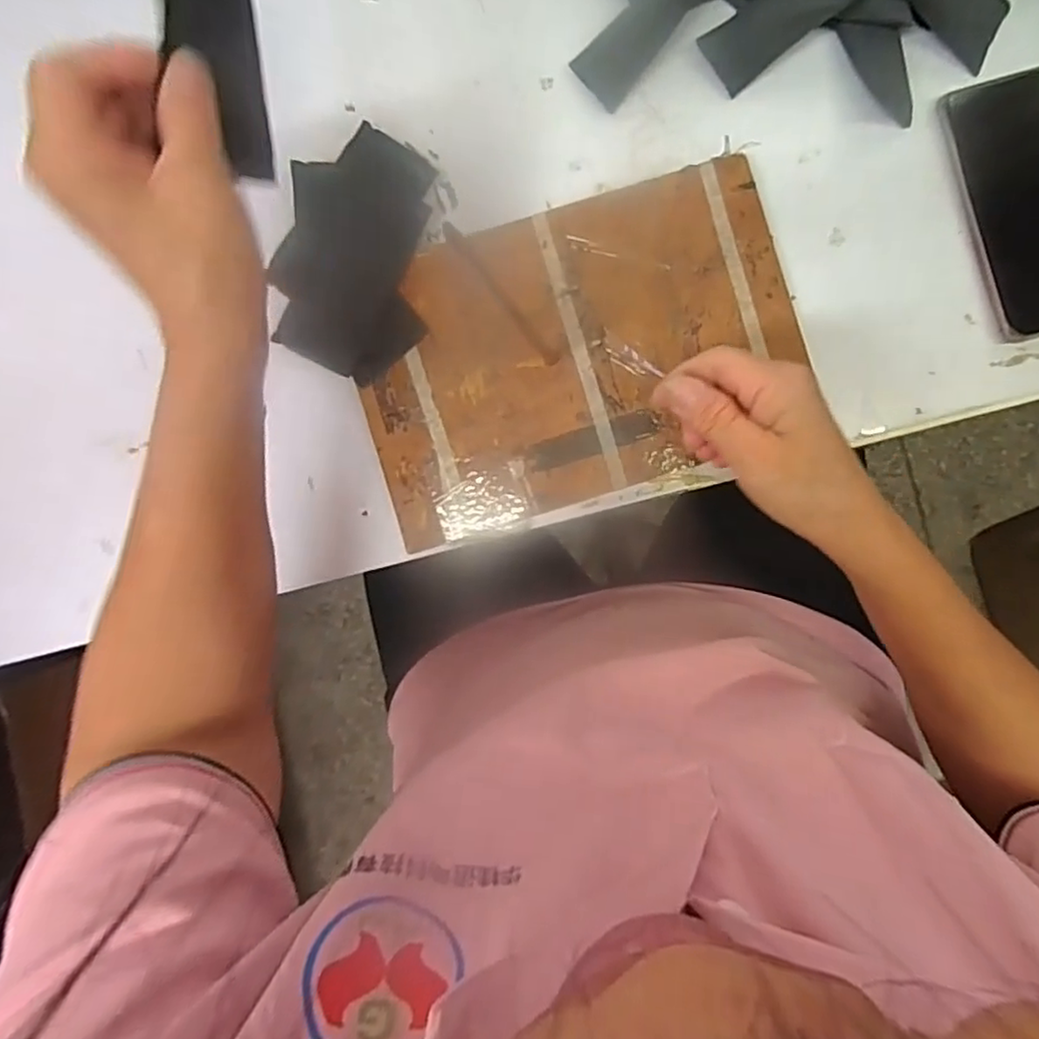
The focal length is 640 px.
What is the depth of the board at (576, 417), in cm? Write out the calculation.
Opposite edges: (367, 423), (791, 295)
True size ≈ 27.6 cm
Size in pixels = √((791 - 367)² + (423 - 295)²) = 443 px
Depth = focal length · true size / size in pixels = 640 · 27.6 / 443 = 39.9 cm
